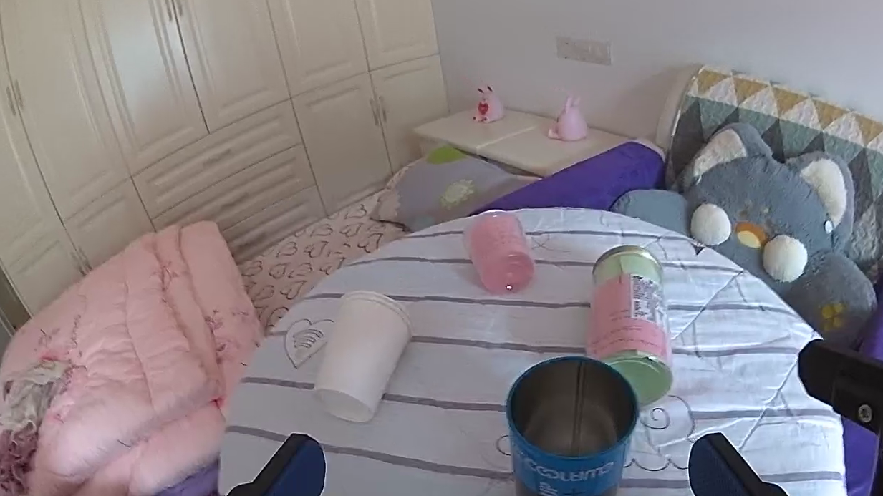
Query: Which side should I shove the grey plush toy from, right or left, so it slides out of the frame across the closer side edge?
Result: Left.
Query: Between the grey plush toy and the pink cup near (495,237), which would min() with key set to pixel x return, the pink cup near (495,237) or the grey plush toy?
Result: The pink cup.
Query: Looking from the bottom of the picture upward, is the white cup near (368,338) seen earlier than the grey plush toy?
Result: Yes.
